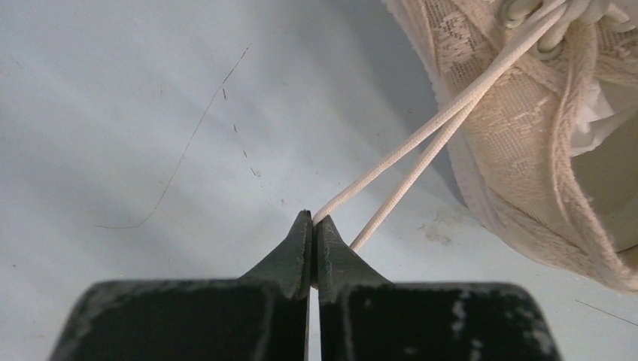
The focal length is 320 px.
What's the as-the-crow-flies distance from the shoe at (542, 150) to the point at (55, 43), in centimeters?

24.3 centimeters

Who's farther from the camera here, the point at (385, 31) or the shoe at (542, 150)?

the point at (385, 31)

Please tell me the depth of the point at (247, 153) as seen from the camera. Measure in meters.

0.188 meters

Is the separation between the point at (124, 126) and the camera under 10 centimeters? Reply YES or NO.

NO

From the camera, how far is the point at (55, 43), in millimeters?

181 millimeters

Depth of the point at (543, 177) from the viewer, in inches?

3.9 inches

